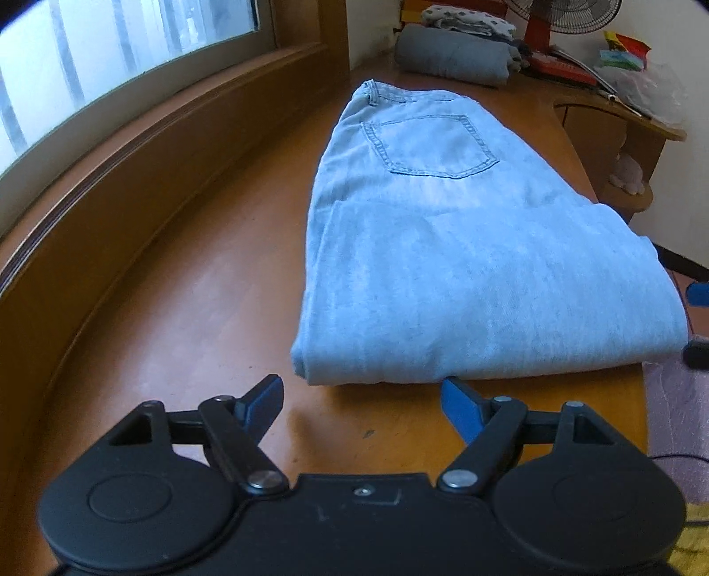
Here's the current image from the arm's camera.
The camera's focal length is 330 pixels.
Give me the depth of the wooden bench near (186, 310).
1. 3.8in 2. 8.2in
2.
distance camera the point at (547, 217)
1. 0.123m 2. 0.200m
2.
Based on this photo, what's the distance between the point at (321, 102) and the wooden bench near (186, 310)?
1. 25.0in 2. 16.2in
2.
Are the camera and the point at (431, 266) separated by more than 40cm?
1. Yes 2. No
2.
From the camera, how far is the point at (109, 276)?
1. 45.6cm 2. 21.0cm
2.
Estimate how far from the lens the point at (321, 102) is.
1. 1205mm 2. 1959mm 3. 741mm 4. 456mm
4.
